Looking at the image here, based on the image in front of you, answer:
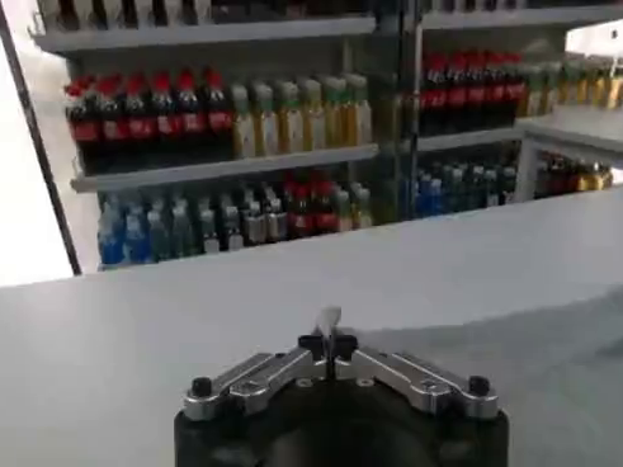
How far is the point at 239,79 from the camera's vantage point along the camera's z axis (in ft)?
4.805

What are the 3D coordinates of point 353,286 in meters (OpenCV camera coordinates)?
(0.041, 0.052, 0.415)

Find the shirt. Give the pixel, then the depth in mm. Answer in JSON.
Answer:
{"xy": [605, 355], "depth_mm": 311}

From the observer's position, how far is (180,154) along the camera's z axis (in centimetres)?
119.7

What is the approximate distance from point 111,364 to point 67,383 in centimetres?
3.1

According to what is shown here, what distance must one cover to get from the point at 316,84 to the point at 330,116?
3.93 inches

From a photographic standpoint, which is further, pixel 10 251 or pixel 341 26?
pixel 10 251

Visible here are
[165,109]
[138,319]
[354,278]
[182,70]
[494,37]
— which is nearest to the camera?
[138,319]

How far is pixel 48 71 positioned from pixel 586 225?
1.598 meters

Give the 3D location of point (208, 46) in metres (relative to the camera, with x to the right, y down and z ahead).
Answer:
(-0.344, -0.625, 1.395)

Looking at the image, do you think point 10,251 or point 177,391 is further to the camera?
point 10,251

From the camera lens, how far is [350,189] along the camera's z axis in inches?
56.18

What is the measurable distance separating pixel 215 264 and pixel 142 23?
2.942ft

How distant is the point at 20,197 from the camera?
167.7 cm

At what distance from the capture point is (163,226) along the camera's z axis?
120.2 centimetres

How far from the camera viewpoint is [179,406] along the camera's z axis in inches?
11.02

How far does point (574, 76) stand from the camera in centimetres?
143.3

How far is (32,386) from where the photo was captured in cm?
30.3
